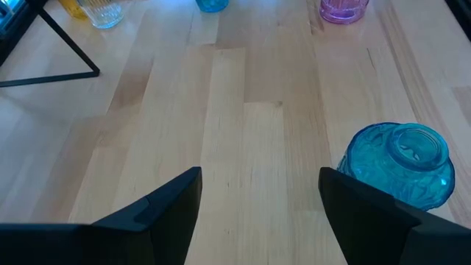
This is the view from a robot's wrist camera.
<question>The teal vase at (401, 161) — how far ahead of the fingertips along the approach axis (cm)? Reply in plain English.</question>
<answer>In the pointing direction, the distance still to close between the jaws and the teal vase at (401, 161) is 2 cm.</answer>
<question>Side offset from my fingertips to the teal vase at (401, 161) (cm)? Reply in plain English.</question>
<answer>To be in line with the teal vase at (401, 161), the fingertips should slide 8 cm right.</answer>
